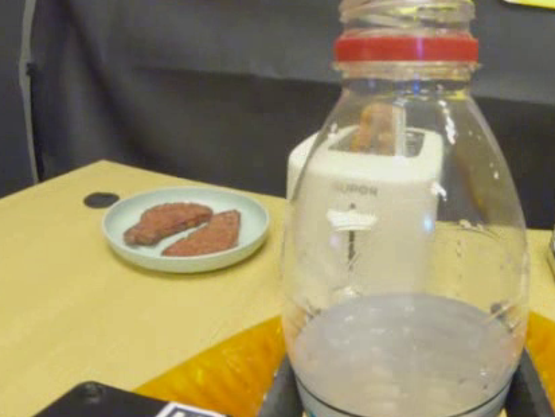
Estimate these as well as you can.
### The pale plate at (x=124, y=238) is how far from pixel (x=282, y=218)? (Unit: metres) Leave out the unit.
0.212

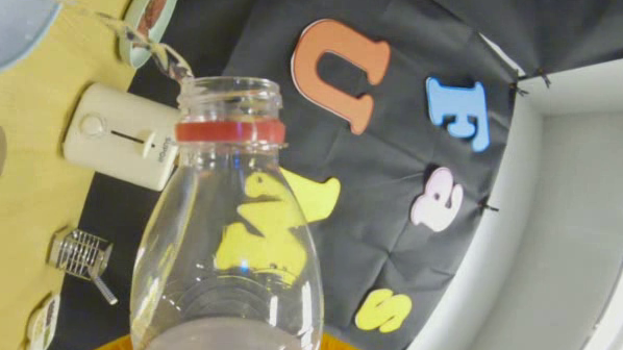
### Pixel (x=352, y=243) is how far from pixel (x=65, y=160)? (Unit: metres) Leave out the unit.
0.864

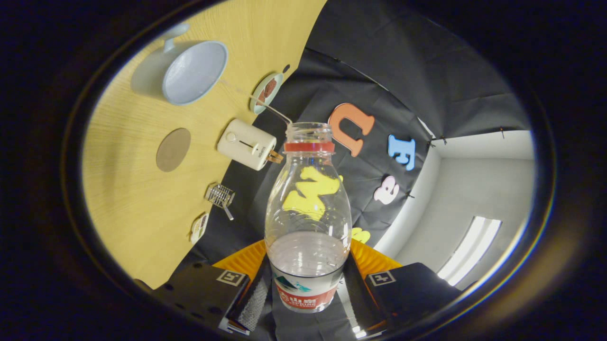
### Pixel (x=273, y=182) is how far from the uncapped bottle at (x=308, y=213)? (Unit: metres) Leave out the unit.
0.745

